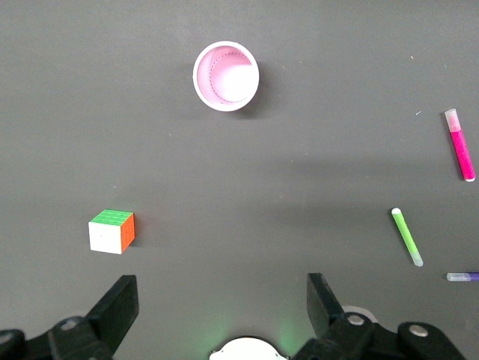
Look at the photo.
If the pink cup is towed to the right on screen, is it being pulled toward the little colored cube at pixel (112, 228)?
No.
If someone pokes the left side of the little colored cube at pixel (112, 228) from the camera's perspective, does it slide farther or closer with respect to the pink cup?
Closer.
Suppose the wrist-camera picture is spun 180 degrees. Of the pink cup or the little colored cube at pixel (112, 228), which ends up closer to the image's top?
The little colored cube.
